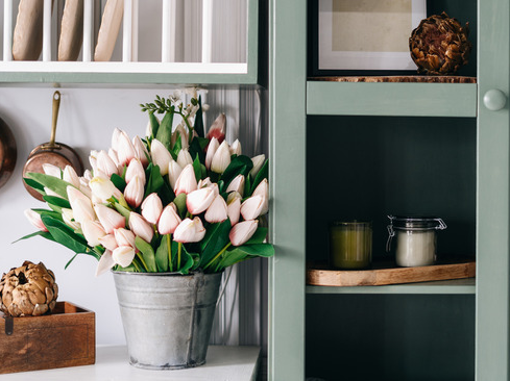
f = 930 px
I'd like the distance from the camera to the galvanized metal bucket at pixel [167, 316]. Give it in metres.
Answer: 1.701 metres.
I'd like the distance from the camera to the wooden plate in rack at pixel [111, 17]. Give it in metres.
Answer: 1.773 metres.
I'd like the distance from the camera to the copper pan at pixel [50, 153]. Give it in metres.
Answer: 1.954 metres.
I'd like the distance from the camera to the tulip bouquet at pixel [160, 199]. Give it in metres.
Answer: 1.649 metres.
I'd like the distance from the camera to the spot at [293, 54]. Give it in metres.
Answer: 1.647 metres.
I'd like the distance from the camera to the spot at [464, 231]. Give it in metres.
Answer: 1.968 metres.
